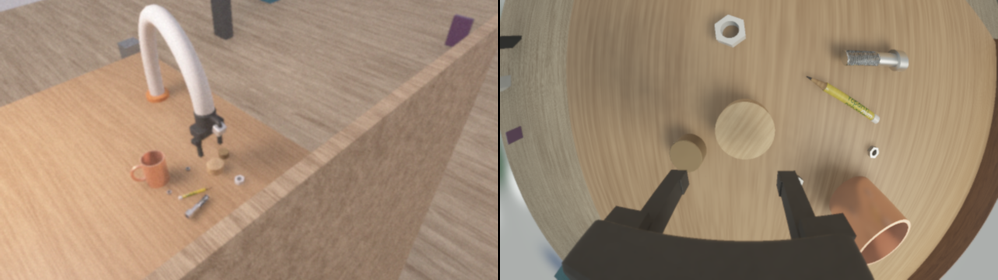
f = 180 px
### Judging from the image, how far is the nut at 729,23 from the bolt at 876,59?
Roughly 14.7 centimetres in a straight line.

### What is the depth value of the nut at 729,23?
Approximately 14.1 centimetres.

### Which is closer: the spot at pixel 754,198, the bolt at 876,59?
the bolt at 876,59

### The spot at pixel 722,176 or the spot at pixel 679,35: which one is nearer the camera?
The spot at pixel 679,35, I think.

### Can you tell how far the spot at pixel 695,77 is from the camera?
About 16.5 centimetres.

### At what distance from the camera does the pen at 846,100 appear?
The pen at 846,100 sits about 16.1 centimetres away.

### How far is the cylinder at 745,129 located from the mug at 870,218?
My estimate is 14.9 centimetres.

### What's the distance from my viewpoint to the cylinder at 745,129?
Depth: 15.5 centimetres.

